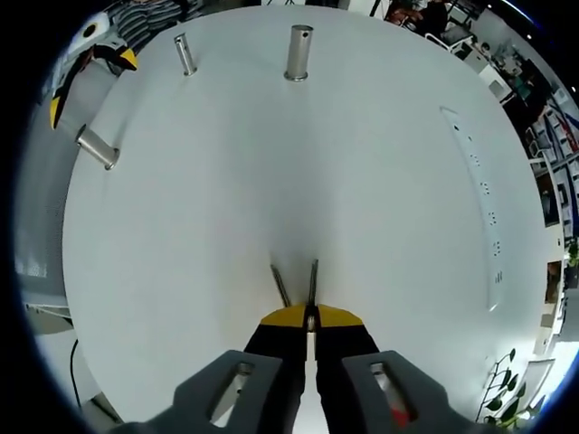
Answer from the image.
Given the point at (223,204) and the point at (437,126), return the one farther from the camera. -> The point at (437,126).
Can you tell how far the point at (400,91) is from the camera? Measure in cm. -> 18.3 cm.
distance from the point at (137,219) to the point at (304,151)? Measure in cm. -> 15.4 cm.
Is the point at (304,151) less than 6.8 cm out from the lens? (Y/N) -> N.
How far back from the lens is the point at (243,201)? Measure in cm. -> 13.2 cm.
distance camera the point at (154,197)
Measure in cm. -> 12.4 cm.
